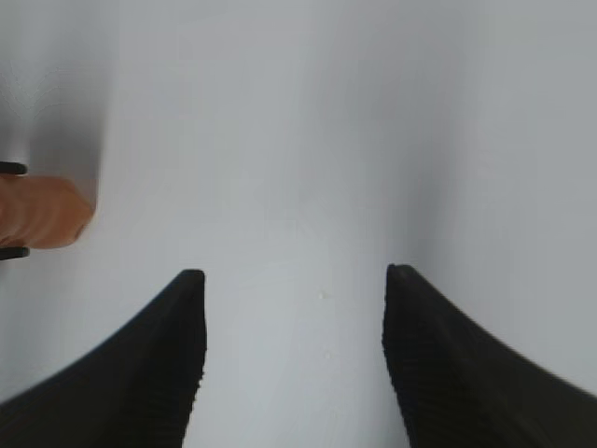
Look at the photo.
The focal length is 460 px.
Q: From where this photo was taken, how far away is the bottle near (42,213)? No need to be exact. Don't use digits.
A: fourteen inches
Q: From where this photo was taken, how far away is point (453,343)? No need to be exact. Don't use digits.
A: three inches
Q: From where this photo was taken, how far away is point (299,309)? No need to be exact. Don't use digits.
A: fifteen inches
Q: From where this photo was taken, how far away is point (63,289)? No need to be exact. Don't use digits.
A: sixteen inches
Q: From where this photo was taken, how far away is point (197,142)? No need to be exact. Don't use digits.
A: sixteen inches
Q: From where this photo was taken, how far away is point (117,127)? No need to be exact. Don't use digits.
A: sixteen inches
